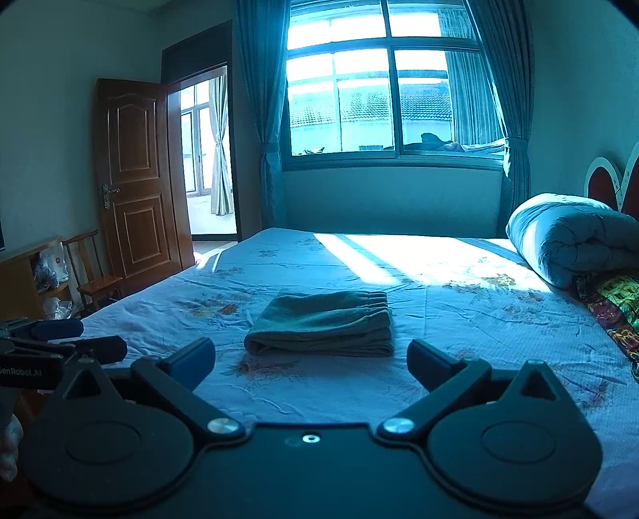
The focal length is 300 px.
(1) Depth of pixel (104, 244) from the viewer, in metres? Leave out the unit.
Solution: 1.92
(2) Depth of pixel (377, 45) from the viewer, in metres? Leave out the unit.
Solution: 1.62
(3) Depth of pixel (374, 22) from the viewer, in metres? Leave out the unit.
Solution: 1.61
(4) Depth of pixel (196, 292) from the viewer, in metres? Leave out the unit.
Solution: 0.91
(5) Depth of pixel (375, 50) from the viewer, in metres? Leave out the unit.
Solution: 1.68
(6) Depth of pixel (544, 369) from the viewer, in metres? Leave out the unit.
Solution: 0.07
